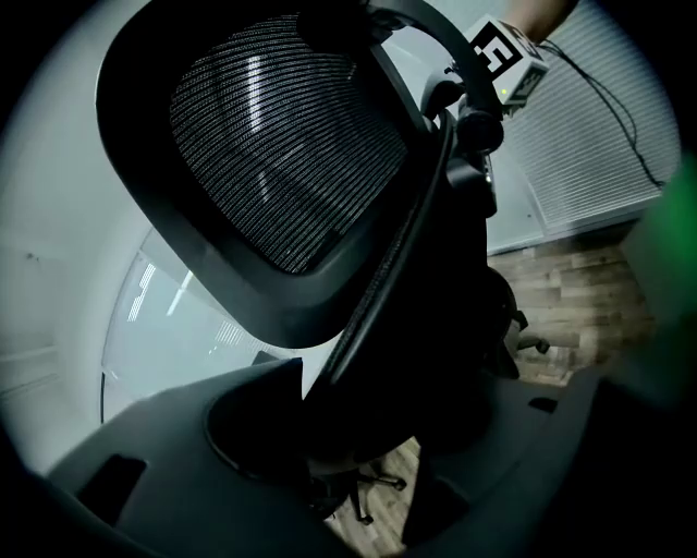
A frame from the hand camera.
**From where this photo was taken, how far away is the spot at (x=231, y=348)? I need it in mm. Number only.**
1031

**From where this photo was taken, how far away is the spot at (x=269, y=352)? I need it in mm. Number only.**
1130

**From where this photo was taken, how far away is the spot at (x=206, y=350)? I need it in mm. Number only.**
955

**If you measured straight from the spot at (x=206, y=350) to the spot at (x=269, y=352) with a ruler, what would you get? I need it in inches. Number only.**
19.6

